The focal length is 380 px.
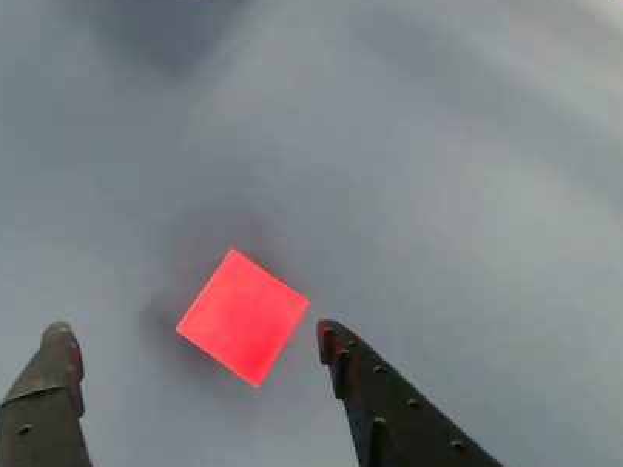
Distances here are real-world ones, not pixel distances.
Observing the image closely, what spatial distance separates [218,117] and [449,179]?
13.1 centimetres

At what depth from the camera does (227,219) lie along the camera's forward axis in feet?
0.619

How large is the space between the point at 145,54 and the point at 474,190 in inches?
7.66

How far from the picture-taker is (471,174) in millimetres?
225

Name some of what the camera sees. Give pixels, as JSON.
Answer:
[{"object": "red cube", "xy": [241, 315]}]

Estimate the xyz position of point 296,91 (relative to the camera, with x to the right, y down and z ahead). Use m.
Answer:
(-0.009, -0.079, 0.208)

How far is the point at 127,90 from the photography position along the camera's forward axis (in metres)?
0.185

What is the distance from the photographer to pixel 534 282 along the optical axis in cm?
22.4

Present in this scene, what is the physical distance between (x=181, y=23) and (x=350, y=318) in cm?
18.3

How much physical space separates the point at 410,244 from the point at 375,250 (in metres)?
0.020

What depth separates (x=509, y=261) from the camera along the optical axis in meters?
0.222

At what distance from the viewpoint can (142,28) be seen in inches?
7.56

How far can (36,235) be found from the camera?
164mm

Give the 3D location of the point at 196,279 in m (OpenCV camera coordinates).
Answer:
(-0.056, 0.023, 0.180)

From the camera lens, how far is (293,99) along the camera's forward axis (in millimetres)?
207
